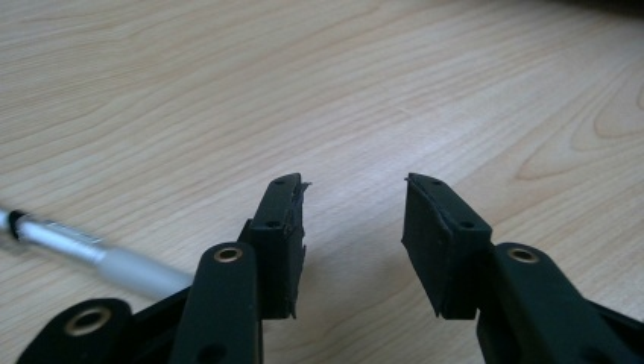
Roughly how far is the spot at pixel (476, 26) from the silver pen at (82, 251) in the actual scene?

~214 millimeters.

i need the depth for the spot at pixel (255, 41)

~181 millimeters.

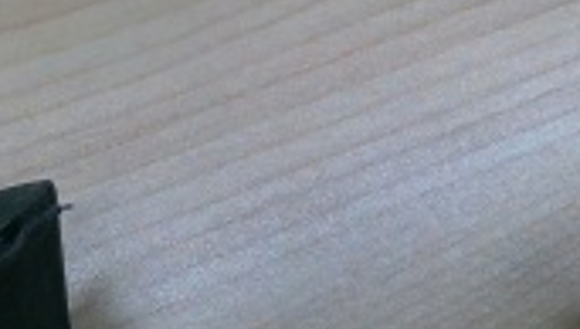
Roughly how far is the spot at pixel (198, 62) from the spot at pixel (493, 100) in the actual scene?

~49 millimeters.

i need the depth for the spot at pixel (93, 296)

~104 millimeters.

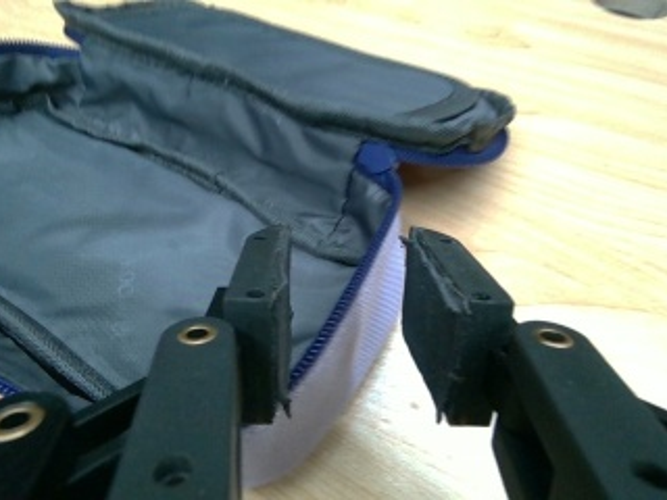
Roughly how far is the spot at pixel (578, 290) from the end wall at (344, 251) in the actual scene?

~86 millimeters.

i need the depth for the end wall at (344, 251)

~167 millimeters.

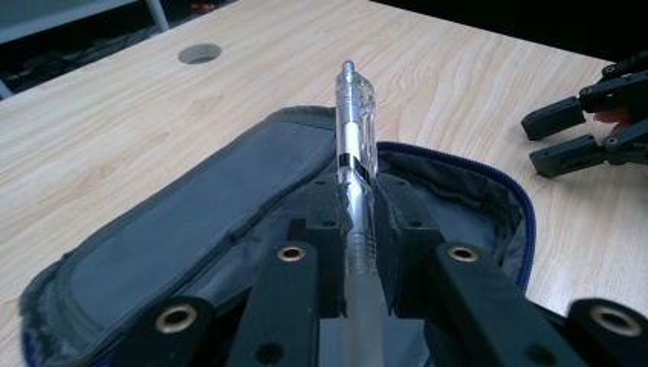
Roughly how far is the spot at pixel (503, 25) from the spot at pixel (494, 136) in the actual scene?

~336 millimeters.

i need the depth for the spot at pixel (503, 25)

~510 millimeters.

